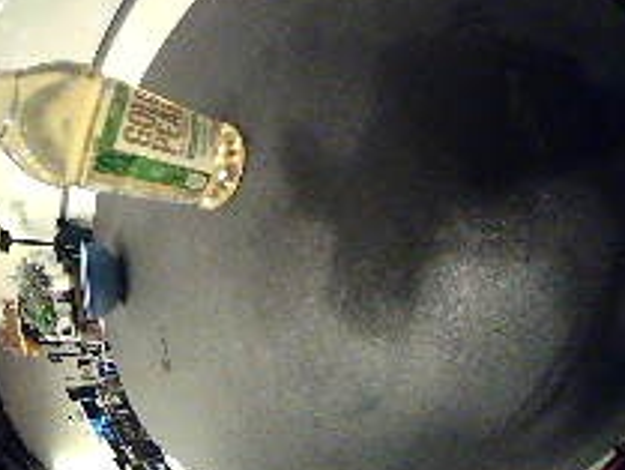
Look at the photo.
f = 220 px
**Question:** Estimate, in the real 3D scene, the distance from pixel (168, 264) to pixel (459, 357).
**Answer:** about 10.8 in

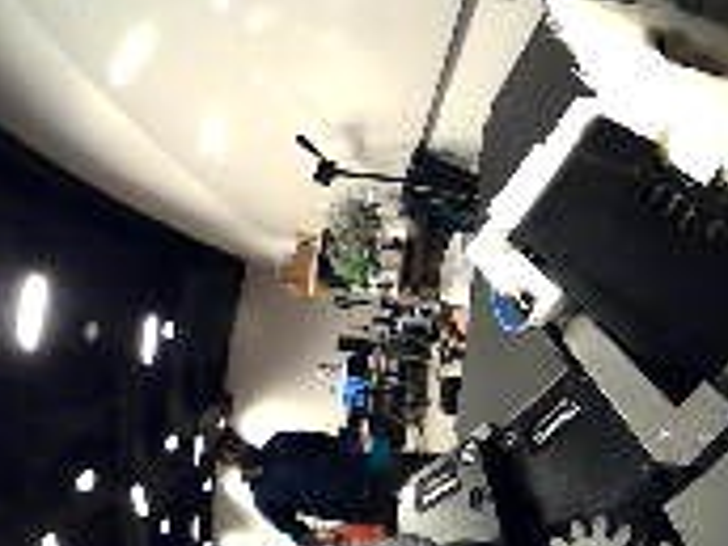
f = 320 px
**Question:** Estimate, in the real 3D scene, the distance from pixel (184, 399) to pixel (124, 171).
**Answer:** about 192.4 in

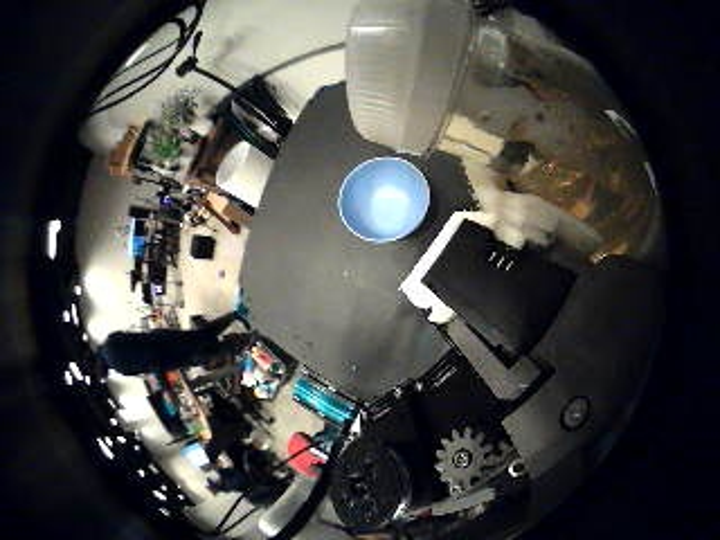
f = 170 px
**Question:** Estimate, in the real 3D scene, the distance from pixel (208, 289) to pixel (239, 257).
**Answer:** about 41.4 in

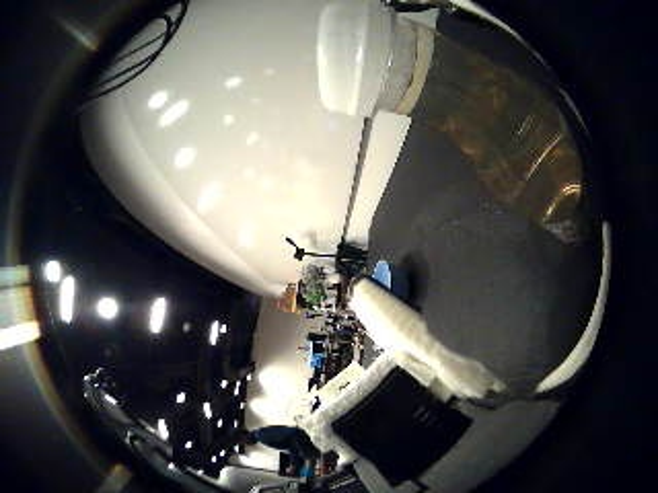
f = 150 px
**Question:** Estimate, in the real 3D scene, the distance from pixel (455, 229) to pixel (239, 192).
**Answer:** about 40.9 in

